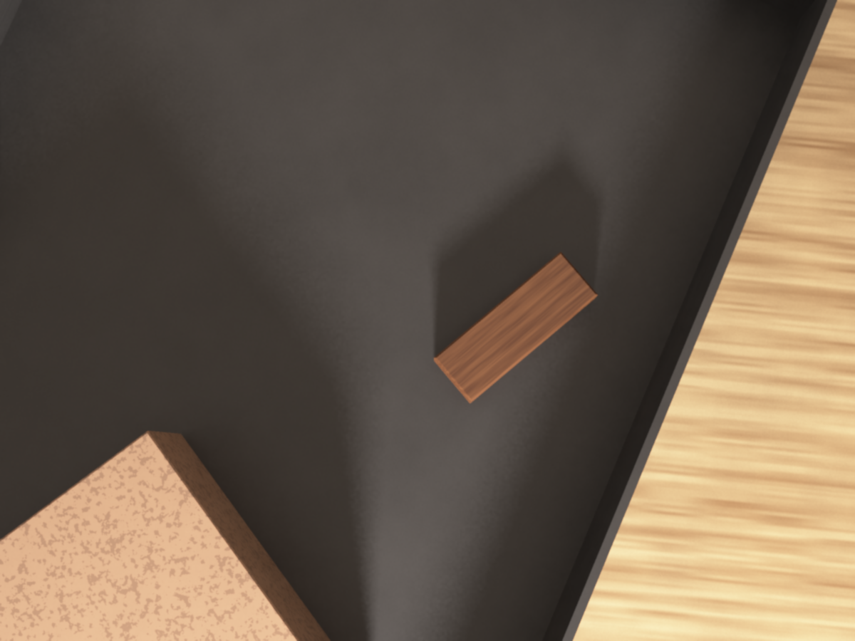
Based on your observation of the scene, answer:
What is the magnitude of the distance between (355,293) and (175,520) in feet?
0.529

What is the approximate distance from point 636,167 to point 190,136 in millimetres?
239

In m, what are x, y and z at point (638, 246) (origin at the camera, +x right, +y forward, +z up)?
(0.112, 0.716, 0.039)

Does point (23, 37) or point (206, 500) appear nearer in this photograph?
point (206, 500)

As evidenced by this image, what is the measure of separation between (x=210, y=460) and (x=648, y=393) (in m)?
0.230

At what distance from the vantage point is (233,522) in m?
0.671

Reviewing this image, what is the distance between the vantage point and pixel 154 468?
625 millimetres

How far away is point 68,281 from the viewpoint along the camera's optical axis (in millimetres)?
717

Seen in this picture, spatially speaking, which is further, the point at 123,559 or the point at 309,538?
the point at 309,538

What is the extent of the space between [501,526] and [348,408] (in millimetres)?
101

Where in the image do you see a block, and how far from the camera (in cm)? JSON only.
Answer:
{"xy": [515, 327], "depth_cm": 68.7}

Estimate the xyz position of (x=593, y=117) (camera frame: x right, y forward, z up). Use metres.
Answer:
(0.089, 0.723, 0.109)

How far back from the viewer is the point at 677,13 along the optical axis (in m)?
0.729

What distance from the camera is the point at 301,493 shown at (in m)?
0.705

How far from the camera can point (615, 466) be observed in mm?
701

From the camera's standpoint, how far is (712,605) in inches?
27.54

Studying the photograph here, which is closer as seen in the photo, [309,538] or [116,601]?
[116,601]

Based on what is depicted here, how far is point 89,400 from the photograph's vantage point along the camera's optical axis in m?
0.711
